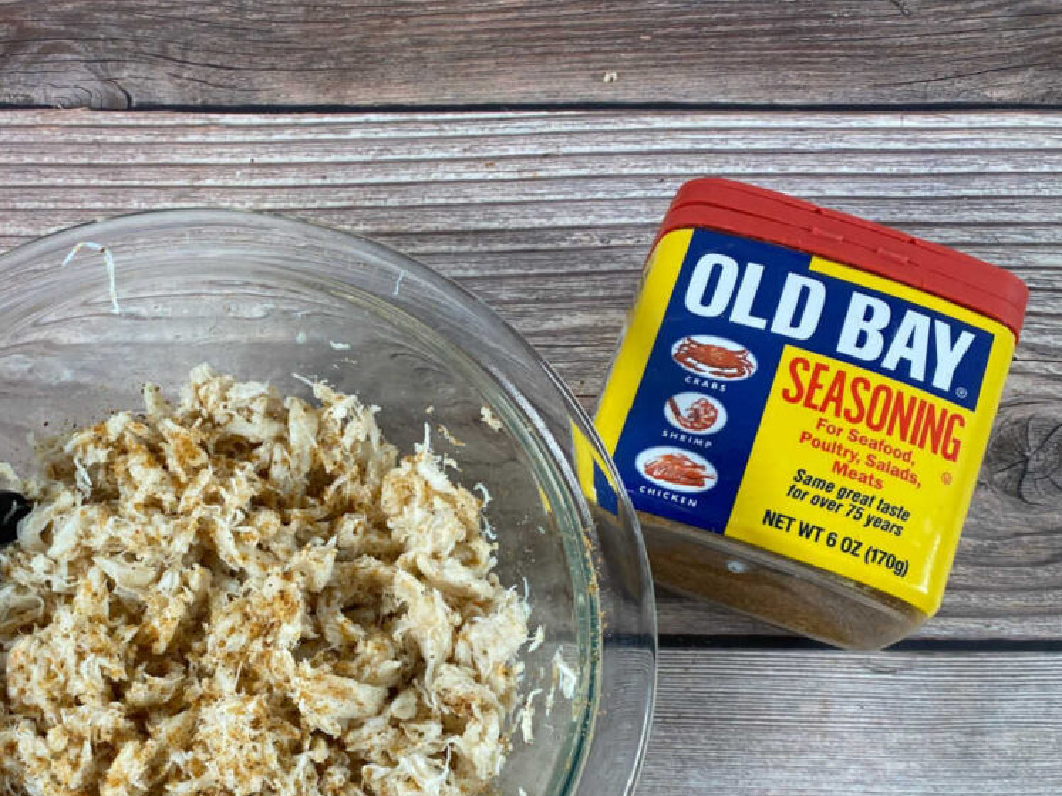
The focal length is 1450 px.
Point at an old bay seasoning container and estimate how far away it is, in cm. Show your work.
Location: (806, 407)
Endpoints: (775, 194), (836, 643)
Size in the image = √((836 - 775)² + (643 - 194)²) = 453 px
Actual size ≈ 10.8 cm
Depth = focal length · actual size / size in the image = 1450 · 10.8 / 453 = 34.6 cm
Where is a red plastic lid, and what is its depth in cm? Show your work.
Location: (848, 246)
Endpoints: (677, 194), (1025, 297)
Size in the image = √((1025 - 677)² + (297 - 194)²) = 363 px
Actual size ≈ 8.7 cm
Depth = focal length · actual size / size in the image = 1450 · 8.7 / 363 = 34.8 cm
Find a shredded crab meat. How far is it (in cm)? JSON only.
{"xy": [235, 664], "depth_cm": 33.1}
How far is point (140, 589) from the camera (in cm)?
34.0
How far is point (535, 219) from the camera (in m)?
0.396
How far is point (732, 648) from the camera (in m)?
0.390
